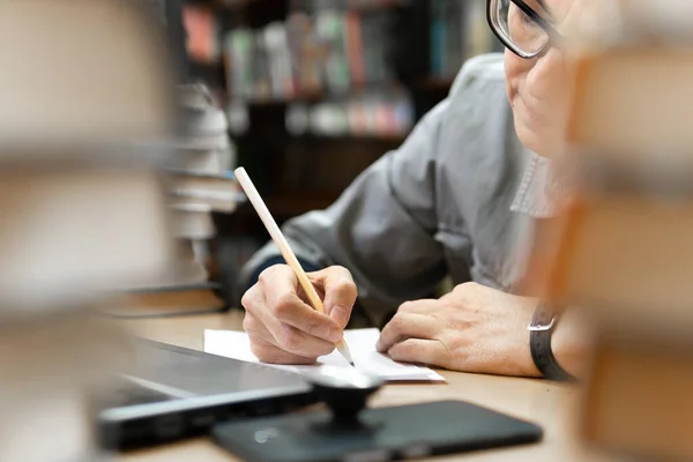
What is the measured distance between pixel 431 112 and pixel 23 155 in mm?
1291

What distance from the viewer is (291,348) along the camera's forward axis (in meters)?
0.84

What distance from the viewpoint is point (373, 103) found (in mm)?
3359

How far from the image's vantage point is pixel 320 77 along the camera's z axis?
3473mm

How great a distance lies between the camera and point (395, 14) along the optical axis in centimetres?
324

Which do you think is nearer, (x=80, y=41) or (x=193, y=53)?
(x=80, y=41)

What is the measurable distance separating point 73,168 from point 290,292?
21.6 inches

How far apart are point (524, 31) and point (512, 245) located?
0.34 m

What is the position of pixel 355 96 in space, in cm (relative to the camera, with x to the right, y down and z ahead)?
(4, -56, 343)

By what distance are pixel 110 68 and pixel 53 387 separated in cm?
14

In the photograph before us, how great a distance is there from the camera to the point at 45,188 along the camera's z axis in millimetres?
325

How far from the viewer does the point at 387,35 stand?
327cm

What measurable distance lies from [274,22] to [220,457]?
11.3 feet

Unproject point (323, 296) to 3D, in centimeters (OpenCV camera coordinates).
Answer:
(-2, 7, 91)

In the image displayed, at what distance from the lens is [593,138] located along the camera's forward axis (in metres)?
0.34

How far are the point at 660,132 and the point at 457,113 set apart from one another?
1164 mm

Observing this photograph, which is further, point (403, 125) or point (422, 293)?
point (403, 125)

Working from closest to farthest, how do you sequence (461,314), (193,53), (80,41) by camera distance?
(80,41)
(193,53)
(461,314)

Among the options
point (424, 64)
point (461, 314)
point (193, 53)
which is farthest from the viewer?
point (424, 64)

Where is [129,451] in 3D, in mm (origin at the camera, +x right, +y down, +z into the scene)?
(-137, 139, 524)

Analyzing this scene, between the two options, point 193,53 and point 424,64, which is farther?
point 424,64

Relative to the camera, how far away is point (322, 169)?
12.1 ft

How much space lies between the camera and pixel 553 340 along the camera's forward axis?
2.58ft
